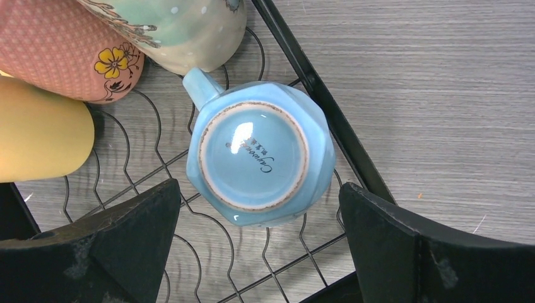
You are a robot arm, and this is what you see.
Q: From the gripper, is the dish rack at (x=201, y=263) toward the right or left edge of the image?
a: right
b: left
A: b
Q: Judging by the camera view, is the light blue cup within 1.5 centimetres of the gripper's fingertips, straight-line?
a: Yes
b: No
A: b
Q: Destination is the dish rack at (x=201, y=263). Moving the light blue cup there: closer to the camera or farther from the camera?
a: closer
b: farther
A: b
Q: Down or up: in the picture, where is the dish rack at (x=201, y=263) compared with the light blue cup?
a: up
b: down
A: b
